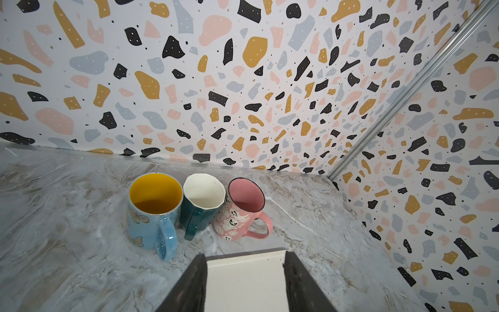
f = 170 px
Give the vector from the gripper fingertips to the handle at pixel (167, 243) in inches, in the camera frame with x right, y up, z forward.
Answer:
(-4.8, -2.5, 6.9)
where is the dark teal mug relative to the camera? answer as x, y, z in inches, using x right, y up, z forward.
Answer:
(-3.7, -2.1, 15.2)
